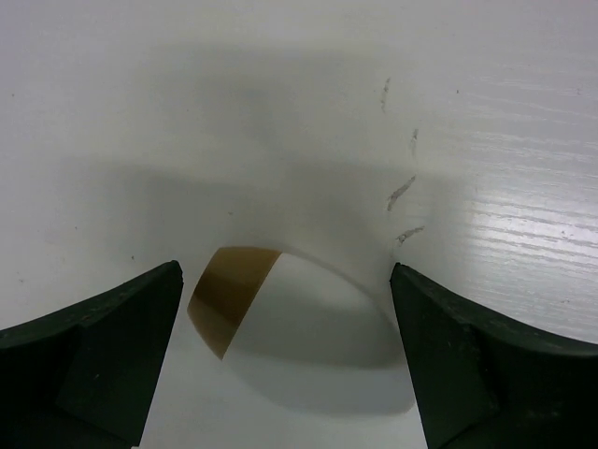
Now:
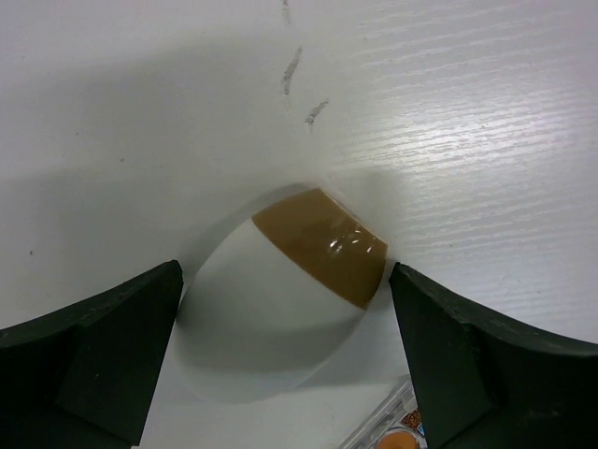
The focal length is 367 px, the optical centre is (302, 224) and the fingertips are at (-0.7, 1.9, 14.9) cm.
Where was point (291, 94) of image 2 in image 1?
[392, 211]
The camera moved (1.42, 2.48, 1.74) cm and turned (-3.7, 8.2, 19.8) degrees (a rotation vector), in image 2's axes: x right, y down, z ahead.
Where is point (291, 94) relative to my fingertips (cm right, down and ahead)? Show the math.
In image 1: (392, 211)
Lens distortion: small
With the camera's turn undone = (392, 211) rotated by (3.7, -8.2, -19.8) degrees = (326, 168)
Disparity in y = 168 - 94 = 74 px
Pixels from centre = 168 - 224 = -56 px
Depth = (focal length · move down - pixels from centre · move ahead) / disparity = (367 · 2.48 - (-56) · 1.74) / 74 = (910.16 - (-97.44)) / 74 = 1007.6 / 74 = 13.6 cm
Right of the camera = (x - centre x) · depth / focal length = (291 - 302) · 13.6 / 367 = -0.4 cm
Down from the camera = (y - centre y) · depth / focal length = (94 - 224) · 13.6 / 367 = -4.8 cm
Offset = (right, down, depth) - fingertips = (-0.4, -4.8, 13.6) - (-0.7, 1.9, 14.9) = (0.3, -6.7, -1.3) cm
Would closing now pinch that exact spot? no
